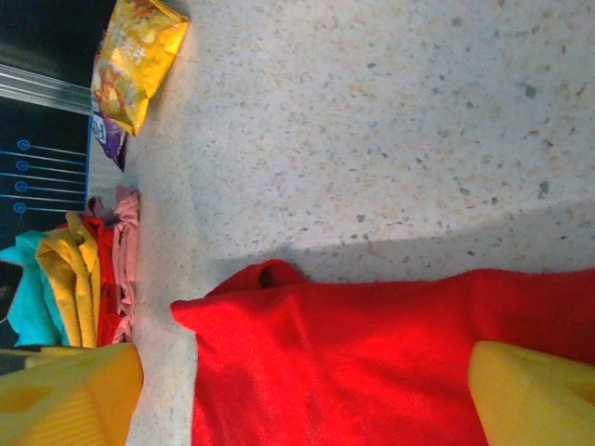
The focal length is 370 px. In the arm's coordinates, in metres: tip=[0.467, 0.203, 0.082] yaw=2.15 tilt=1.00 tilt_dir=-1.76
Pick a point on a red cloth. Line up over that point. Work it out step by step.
Red cloth: pixel (307, 362)
Going straight down, the gripper lands at: (390, 345)
Offset right in the image ≈ -0.038 m
Offset up in the image ≈ -0.010 m
Image right, in the arm's axes = (cos(yaw), sin(yaw)) = (cos(2.15), sin(2.15)) = (-0.547, 0.837)
Image up, in the arm's axes = (-sin(yaw), cos(yaw)) = (-0.837, -0.547)
Move = offset right × image right + offset up × image up = -0.038 × (-0.547, 0.837) + (-0.010) × (-0.837, -0.547) = (0.029, -0.026) m
Goal = tip + move = (0.467, 0.203) + (0.029, -0.026) = (0.496, 0.177) m
Length of the move = √(0.029² + (-0.026)²) = 0.039 m
Lined up before the move (within 0.02 m)? 0.039 ≥ 0.02, so no
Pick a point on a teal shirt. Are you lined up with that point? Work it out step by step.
Teal shirt: pixel (33, 313)
Going straight down, the gripper lands at: (390, 345)
Offset right in the image ≈ -0.380 m
Offset up in the image ≈ -0.004 m
Image right, in the arm's axes = (cos(yaw), sin(yaw)) = (cos(2.15), sin(2.15)) = (-0.547, 0.837)
Image up, in the arm's axes = (-sin(yaw), cos(yaw)) = (-0.837, -0.547)
Move = offset right × image right + offset up × image up = -0.380 × (-0.547, 0.837) + (-0.004) × (-0.837, -0.547) = (0.211, -0.316) m
Goal = tip + move = (0.467, 0.203) + (0.211, -0.316) = (0.678, -0.113) m
Length of the move = √(0.211² + (-0.316)²) = 0.380 m
Lined up (within 0.02 m)? 0.380 ≥ 0.02, so no
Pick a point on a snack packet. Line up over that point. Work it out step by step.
Snack packet: pixel (145, 32)
Going straight down, the gripper lands at: (390, 345)
Offset right in the image ≈ -0.249 m
Offset up in the image ≈ 0.256 m
Image right, in the arm's axes = (cos(yaw), sin(yaw)) = (cos(2.15), sin(2.15)) = (-0.547, 0.837)
Image up, in the arm's axes = (-sin(yaw), cos(yaw)) = (-0.837, -0.547)
Move = offset right × image right + offset up × image up = -0.249 × (-0.547, 0.837) + 0.256 × (-0.837, -0.547) = (-0.078, -0.348) m
Goal = tip + move = (0.467, 0.203) + (-0.078, -0.348) = (0.389, -0.145) m
Length of the move = √((-0.078)² + (-0.348)²) = 0.357 m
Lined up before the move (within 0.02 m)? 0.357 ≥ 0.02, so no
